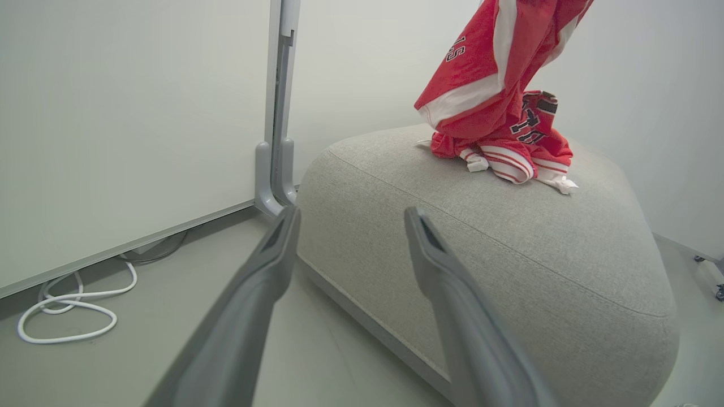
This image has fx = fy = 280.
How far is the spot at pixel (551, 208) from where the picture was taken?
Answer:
14.5 in.
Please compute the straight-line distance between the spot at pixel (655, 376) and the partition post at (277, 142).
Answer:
30.6 in.
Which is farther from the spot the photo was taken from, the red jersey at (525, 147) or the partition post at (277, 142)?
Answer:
The partition post.
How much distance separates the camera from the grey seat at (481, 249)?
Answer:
12.8 in.
